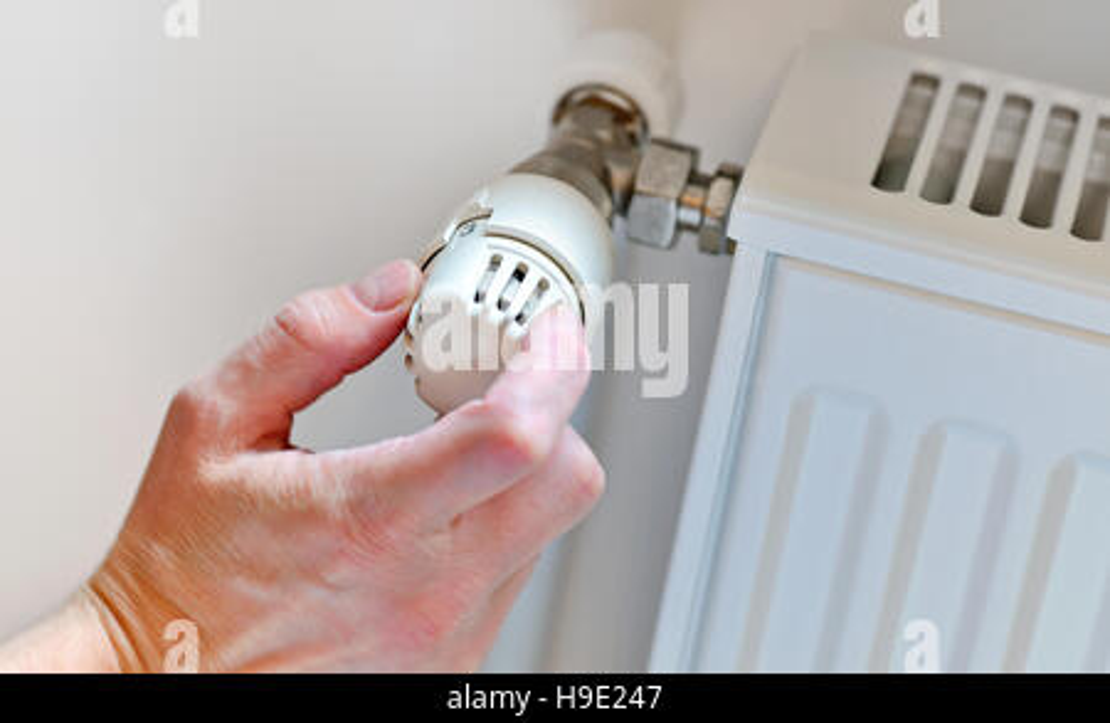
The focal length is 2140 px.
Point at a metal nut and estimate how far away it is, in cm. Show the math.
Location: (659, 193)
Edges: (647, 243), (672, 144)
Apparent size = sqrt((672 - 647)^2 + (243 - 144)^2) = 102 px
True size: about 2.9 cm
Depth = focal length * true size / apparent size = 2140 * 2.9 / 102 = 60.8 cm
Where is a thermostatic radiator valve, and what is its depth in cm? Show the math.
Location: (563, 220)
Edges: (420, 393), (677, 87)
Apparent size = sqrt((677 - 420)^2 + (393 - 87)^2) = 400 px
True size: about 10.6 cm
Depth = focal length * true size / apparent size = 2140 * 10.6 / 400 = 56.7 cm
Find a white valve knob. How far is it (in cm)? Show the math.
Location: (501, 282)
Edges: (418, 393), (575, 191)
Apparent size = sqrt((575 - 418)^2 + (393 - 191)^2) = 256 px
True size: about 6.4 cm
Depth = focal length * true size / apparent size = 2140 * 6.4 / 256 = 53.5 cm
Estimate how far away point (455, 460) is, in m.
0.496
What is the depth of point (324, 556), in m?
0.531
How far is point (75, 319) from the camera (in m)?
0.743
